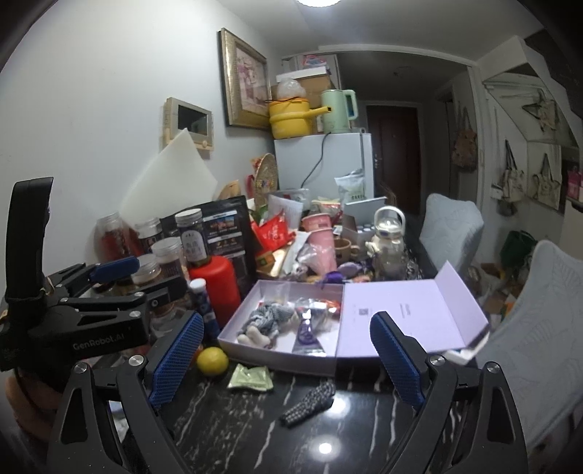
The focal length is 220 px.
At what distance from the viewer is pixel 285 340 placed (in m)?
0.44

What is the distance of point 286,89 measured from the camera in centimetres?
90.3

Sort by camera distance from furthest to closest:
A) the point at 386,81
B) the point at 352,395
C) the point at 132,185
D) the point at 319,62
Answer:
1. the point at 386,81
2. the point at 319,62
3. the point at 132,185
4. the point at 352,395

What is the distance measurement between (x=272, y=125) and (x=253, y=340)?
1.06 metres

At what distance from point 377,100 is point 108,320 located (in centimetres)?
421.2

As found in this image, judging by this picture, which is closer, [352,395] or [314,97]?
[352,395]

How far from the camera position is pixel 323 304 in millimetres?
451

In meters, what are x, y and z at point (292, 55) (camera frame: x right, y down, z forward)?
(0.046, -1.559, 1.315)

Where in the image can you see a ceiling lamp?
(316, 2)

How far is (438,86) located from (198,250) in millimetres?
3146

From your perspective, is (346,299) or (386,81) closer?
(346,299)

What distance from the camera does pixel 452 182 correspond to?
2.36 m

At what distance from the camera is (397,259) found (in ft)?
1.93

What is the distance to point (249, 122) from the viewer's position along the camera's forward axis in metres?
0.91

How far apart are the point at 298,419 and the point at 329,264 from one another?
40.3 cm

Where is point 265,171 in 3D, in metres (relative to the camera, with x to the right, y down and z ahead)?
(-0.080, -0.292, 0.813)

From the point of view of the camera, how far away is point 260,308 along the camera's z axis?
44.2cm

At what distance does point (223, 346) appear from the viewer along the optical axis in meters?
0.39
